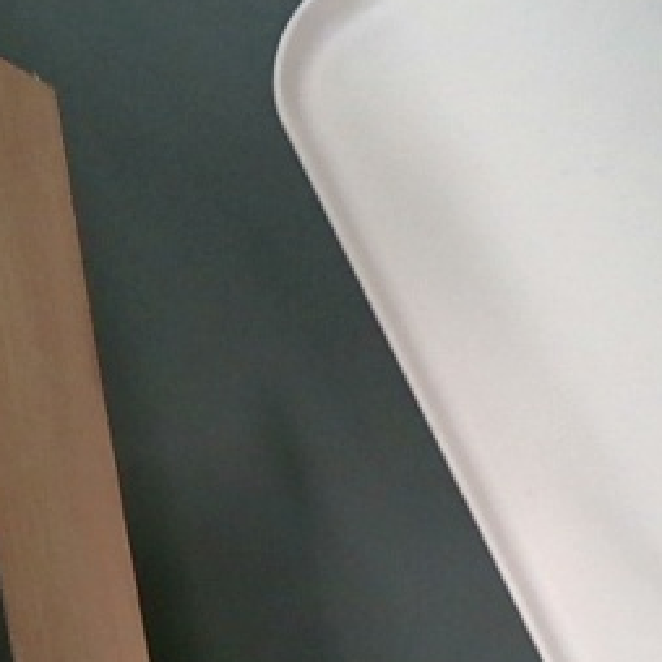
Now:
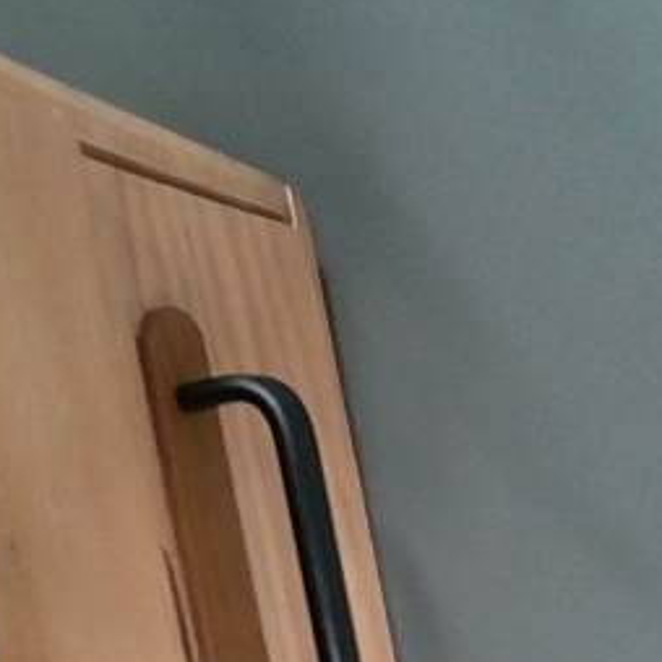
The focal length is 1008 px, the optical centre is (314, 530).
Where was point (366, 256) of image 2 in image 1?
out of view
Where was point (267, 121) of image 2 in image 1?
out of view
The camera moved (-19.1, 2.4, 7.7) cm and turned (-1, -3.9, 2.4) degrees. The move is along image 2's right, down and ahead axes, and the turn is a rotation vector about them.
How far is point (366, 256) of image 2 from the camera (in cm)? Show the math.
Same point in image 1: out of view, so can't triangulate
Depth by eye ~ 37.7 cm
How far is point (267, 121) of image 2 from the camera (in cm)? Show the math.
Same point in image 1: out of view, so can't triangulate
Depth by eye ~ 38.4 cm
